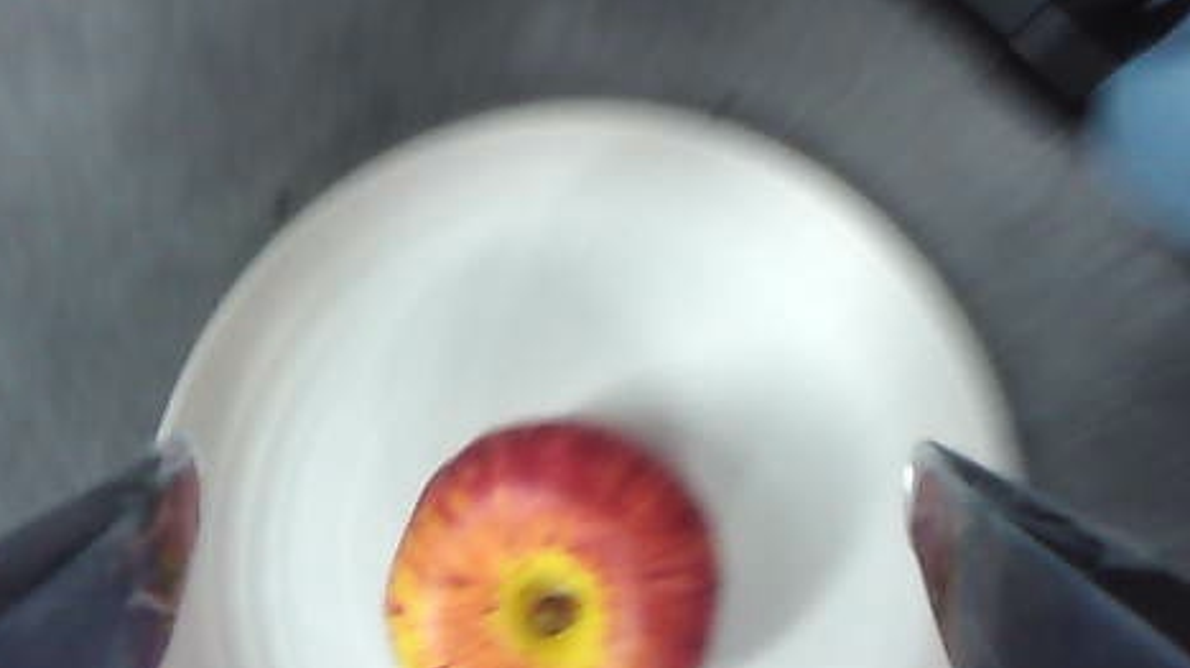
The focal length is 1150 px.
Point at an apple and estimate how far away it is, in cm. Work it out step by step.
Position in the image: (554, 564)
Edges: (400, 543), (704, 644)
Span in the image = √((704 - 400)² + (644 - 543)²) = 320 px
Physical span ≈ 6.1 cm
Distance = focal length · physical span / span in the image = 1150 · 6.1 / 320 = 21.9 cm
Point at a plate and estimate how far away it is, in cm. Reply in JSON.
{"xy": [651, 271], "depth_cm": 29.1}
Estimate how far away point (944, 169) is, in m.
0.301
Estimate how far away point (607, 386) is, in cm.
29.1
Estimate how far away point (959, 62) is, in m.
0.307
